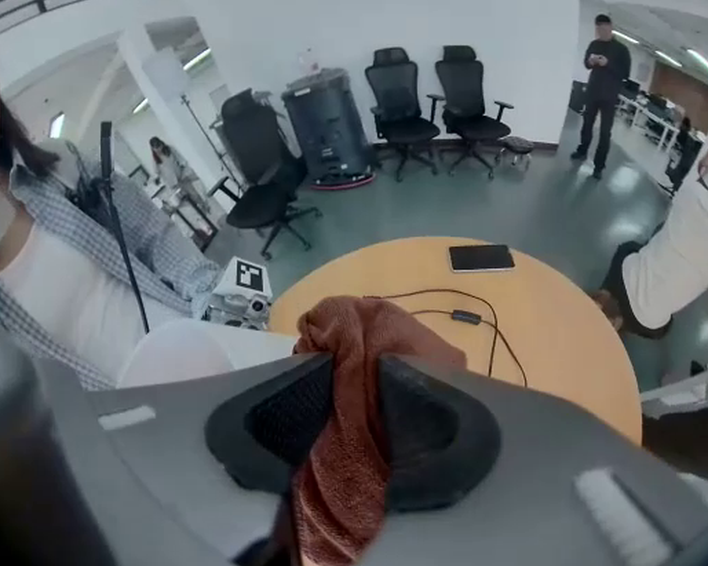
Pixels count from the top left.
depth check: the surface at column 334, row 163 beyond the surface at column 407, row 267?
Yes.
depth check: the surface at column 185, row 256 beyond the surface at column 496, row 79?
No.
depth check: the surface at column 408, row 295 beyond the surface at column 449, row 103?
No.
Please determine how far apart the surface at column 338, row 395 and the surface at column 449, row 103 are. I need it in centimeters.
Around 222.5 cm.
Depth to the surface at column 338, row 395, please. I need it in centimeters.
Around 11.1 cm.
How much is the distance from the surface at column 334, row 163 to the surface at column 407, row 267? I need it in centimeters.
Around 165.6 cm.
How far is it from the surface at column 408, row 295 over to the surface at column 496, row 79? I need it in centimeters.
Around 236.7 cm.
